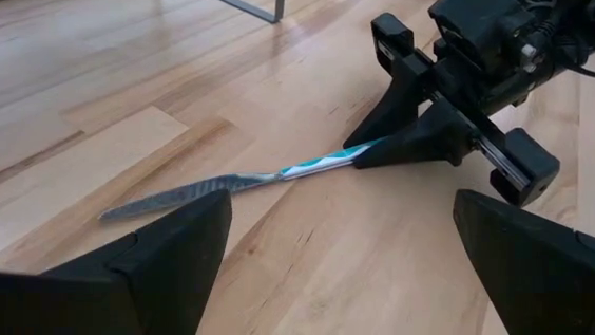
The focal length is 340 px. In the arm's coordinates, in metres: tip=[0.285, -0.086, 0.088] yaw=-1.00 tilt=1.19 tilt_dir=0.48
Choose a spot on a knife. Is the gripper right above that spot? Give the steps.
Knife: pixel (240, 179)
Going straight down, the gripper lands at: (291, 327)
Offset right in the picture ≈ -0.042 m
Offset up in the picture ≈ 0.092 m
Picture right, in the arm's axes = (cos(yaw), sin(yaw)) = (cos(-1.00), sin(-1.00)) = (0.540, -0.841)
Picture up, in the arm's axes = (-sin(yaw), cos(yaw)) = (0.841, 0.540)
Move = offset right × picture right + offset up × picture up = -0.042 × (0.540, -0.841) + 0.092 × (0.841, 0.540) = (0.055, 0.085) m
Goal = tip + move = (0.285, -0.086) + (0.055, 0.085) = (0.340, -0.001) m
Distance to move = √(0.055² + 0.085²) = 0.101 m
Lined up (within 0.02 m)? 0.101 ≥ 0.02, so no
